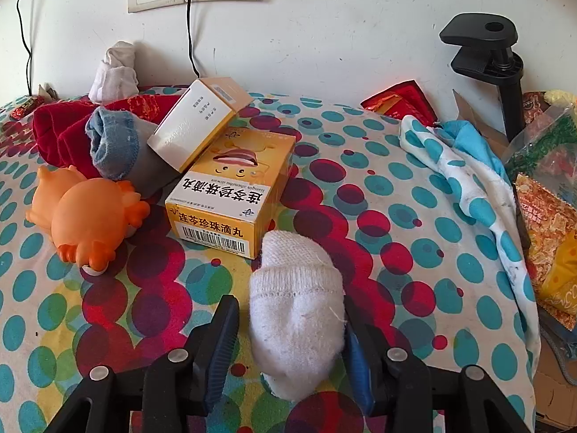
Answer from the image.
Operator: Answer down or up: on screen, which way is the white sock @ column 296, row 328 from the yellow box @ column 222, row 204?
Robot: down
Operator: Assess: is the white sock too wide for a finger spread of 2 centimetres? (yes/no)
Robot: yes
